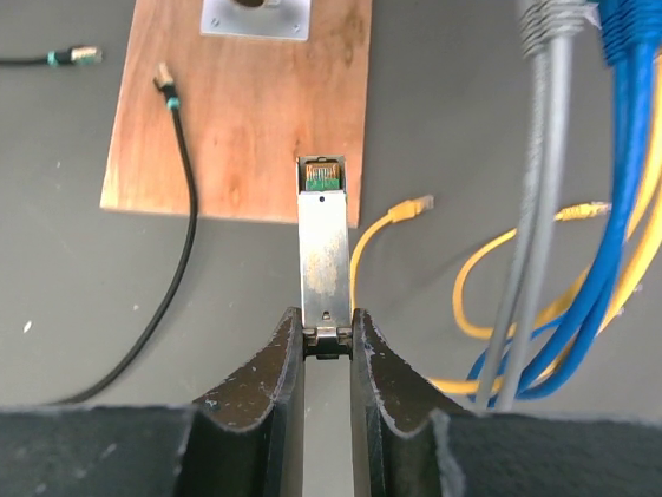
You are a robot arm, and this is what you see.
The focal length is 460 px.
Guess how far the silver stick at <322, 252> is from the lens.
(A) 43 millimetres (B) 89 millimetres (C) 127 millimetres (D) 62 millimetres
C
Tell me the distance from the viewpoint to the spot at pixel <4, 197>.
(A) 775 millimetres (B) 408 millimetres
B
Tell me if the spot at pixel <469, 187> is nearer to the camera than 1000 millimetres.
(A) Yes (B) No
A
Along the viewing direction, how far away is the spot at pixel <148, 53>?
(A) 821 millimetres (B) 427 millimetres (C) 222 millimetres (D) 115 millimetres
B
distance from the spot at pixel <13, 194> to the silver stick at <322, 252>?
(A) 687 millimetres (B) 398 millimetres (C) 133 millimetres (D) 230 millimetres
B
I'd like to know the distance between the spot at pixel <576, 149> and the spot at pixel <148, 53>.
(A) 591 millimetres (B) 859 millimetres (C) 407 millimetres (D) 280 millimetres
C
